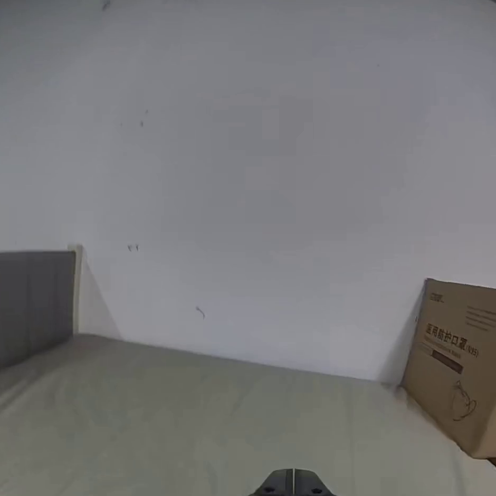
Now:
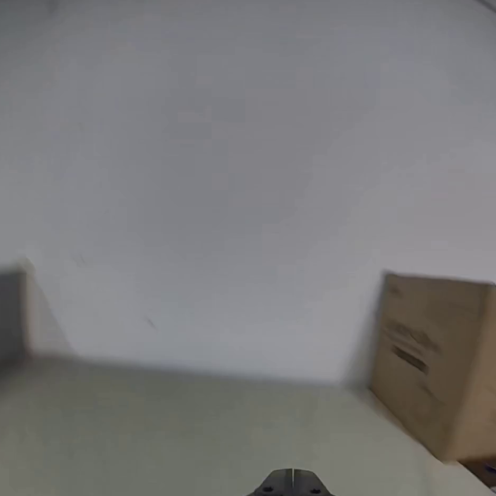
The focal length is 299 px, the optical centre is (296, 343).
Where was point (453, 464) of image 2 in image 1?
[482, 460]
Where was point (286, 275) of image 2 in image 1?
[333, 274]
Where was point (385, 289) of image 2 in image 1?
[426, 295]
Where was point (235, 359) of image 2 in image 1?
[279, 351]
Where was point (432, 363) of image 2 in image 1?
[468, 366]
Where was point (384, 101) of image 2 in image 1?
[431, 111]
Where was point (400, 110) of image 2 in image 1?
[446, 121]
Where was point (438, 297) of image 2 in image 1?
[477, 304]
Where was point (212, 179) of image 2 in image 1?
[267, 177]
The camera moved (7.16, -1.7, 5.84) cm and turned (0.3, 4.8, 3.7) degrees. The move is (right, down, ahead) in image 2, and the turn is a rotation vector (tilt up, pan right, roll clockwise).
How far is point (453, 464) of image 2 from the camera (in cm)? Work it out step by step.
Match in image 1: (482, 460)
Lens distortion: too large to triangulate
Depth ≈ 72.1 cm
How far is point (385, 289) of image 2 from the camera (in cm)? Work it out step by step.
Match in image 1: (426, 295)
Lens distortion: too large to triangulate
Depth ≈ 121.2 cm
